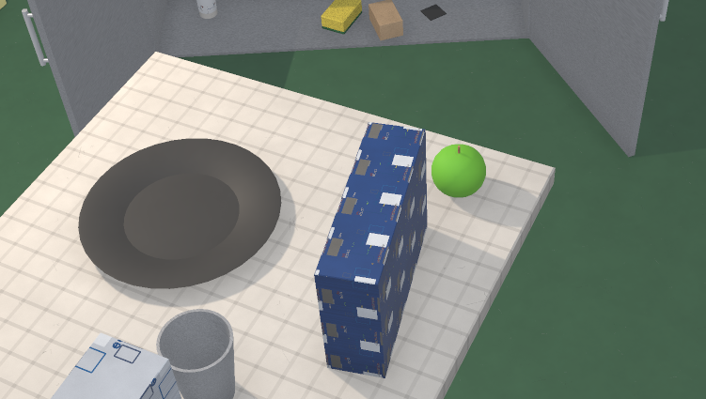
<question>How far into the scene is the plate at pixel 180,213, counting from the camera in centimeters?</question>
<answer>125 cm.</answer>
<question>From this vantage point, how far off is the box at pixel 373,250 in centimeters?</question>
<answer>100 cm.</answer>
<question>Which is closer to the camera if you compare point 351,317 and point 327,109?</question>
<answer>Point 351,317.</answer>
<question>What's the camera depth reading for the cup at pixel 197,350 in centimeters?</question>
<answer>107 cm.</answer>
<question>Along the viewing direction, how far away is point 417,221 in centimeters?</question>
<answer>114 cm.</answer>
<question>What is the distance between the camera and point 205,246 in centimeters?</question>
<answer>121 cm.</answer>
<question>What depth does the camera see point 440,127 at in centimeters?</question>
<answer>231 cm.</answer>
